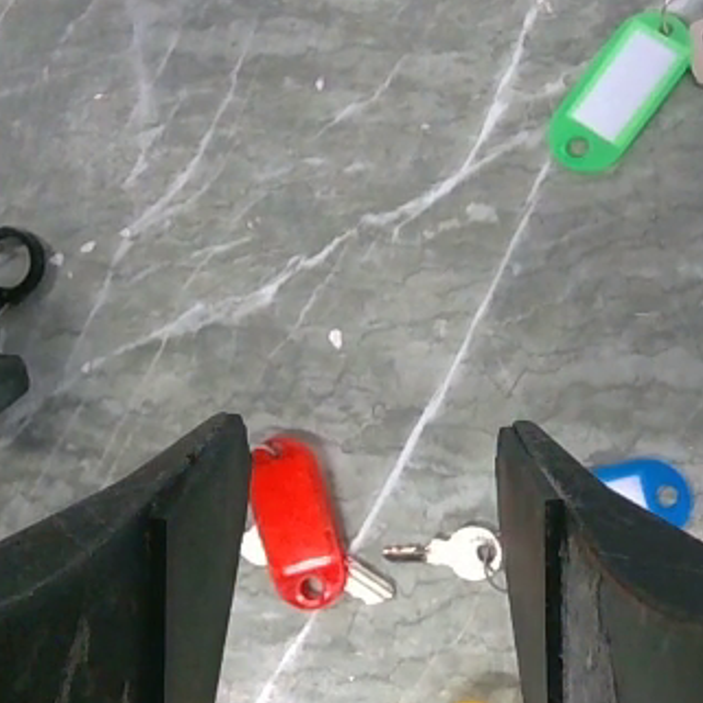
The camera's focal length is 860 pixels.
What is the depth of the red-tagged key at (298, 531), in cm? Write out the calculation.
True span ≈ 4.8 cm
Edges: (275, 439), (318, 607)
Span in the image = √((318 - 275)² + (607 - 439)²) = 173 px
Distance = focal length × true span / span in the image = 860 × 4.8 / 173 = 23.9 cm
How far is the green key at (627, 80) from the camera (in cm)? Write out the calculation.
True span ≈ 4.9 cm
Edges: (564, 165), (675, 19)
Span in the image = √((675 - 564)² + (165 - 19)²) = 183 px
Distance = focal length × true span / span in the image = 860 × 4.9 / 183 = 23.0 cm
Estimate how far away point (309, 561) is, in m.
0.24
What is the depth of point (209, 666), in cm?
11.8
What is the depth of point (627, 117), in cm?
23.2
